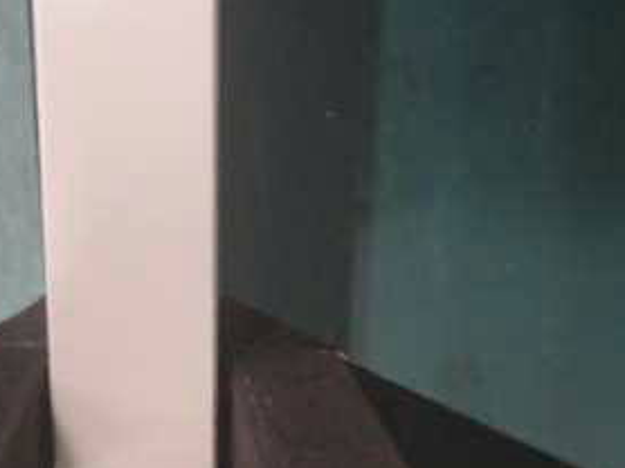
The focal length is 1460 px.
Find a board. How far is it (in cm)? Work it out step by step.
Location: (118, 41)
Edges: (43, 231), (216, 231)
Apparent span = 216 - 43 = 173 px
True span ≈ 1.4 cm
Depth = focal length × true span / apparent span = 1460 × 1.4 / 173 = 11.8 cm
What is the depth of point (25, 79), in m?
0.151
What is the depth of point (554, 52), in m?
0.164
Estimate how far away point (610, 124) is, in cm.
16.8
